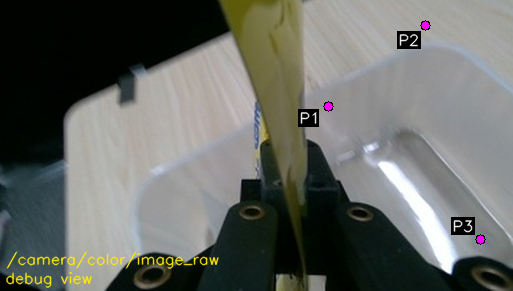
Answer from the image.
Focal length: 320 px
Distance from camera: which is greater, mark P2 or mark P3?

Mark P2 is further.

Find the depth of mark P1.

Looks like 22.1 cm.

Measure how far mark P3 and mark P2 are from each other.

I'd say 22.4 cm.

